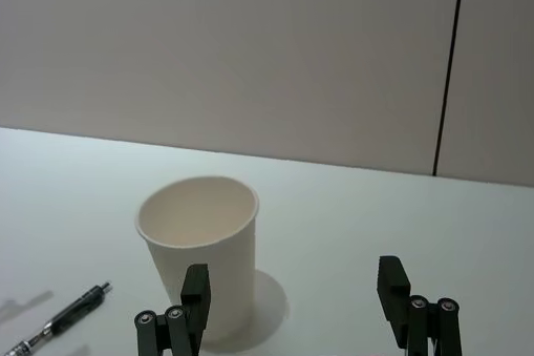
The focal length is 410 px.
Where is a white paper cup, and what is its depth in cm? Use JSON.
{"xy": [198, 220], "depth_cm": 33.8}
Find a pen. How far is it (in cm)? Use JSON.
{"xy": [91, 298], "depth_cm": 35.9}
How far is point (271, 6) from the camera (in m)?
0.475
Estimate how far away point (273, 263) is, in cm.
39.9
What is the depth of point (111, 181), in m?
0.544
